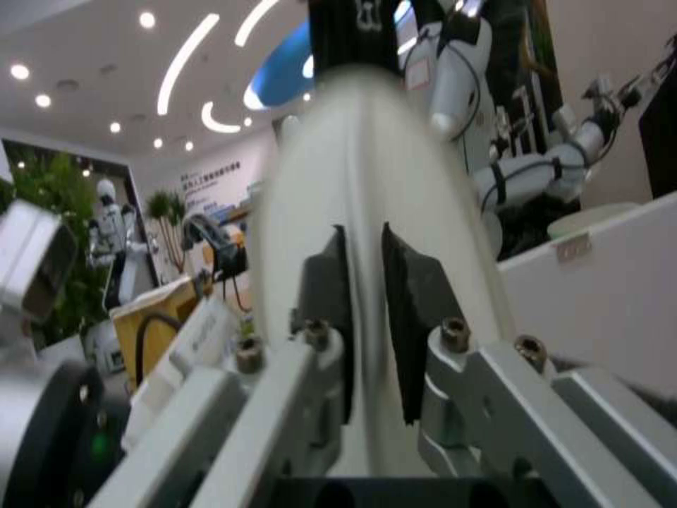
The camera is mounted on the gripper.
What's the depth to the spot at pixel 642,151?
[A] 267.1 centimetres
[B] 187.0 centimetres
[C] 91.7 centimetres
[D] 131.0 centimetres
D
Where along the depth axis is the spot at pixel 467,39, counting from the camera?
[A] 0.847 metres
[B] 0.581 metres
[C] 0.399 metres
A
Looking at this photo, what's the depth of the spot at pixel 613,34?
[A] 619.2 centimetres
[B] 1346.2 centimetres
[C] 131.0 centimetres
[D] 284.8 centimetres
C
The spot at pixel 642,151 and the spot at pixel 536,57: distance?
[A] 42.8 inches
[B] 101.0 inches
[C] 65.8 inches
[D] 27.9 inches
A
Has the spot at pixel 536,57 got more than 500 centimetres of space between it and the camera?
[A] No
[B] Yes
A
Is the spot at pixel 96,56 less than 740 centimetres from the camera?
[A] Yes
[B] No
A
